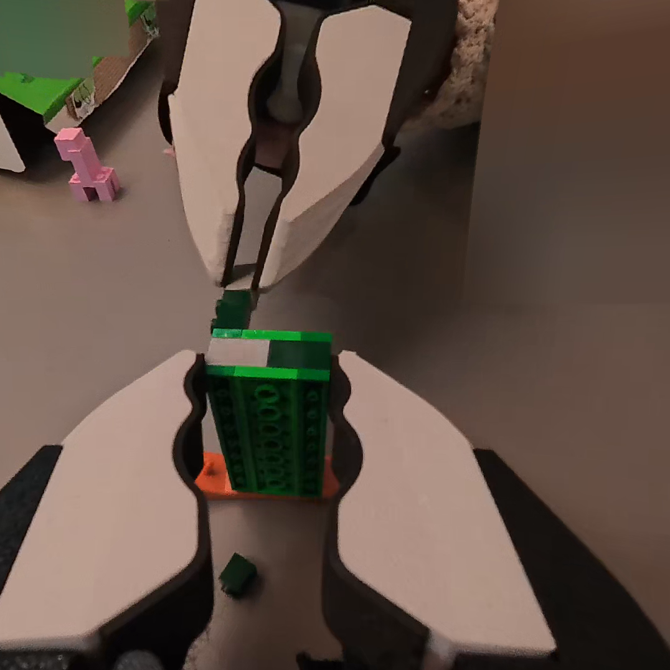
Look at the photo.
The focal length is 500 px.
- nearer of the green lego build near <267, 416> and the point at <78, 403>: The green lego build near <267, 416>.
- depth difference (the small dark green brick near <235, 310> farther than the point at <408, 434>): 4.1 cm.
- farther from viewpoint the point at <583, 398> vs the loose dark green brick near <238, 572>: The point at <583, 398>.
